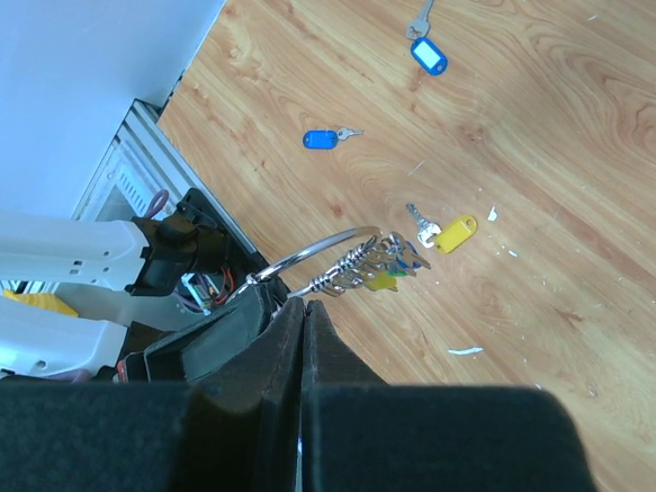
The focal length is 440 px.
**Question:** camera to pixel x=182, y=261 distance pls
**Answer:** approximately 50.3 centimeters

**Question:** From the camera, how far is pixel x=403, y=470?
**Answer:** approximately 2.9 centimeters

**Question:** For this image, determine the depth of pixel x=335, y=354.
**Answer:** approximately 9.5 centimeters

**Question:** Depth of pixel x=278, y=251 from the viewer?
**Answer:** approximately 56.2 centimeters

**Question:** Depth of pixel x=604, y=194 from the viewer?
**Answer:** approximately 38.1 centimeters

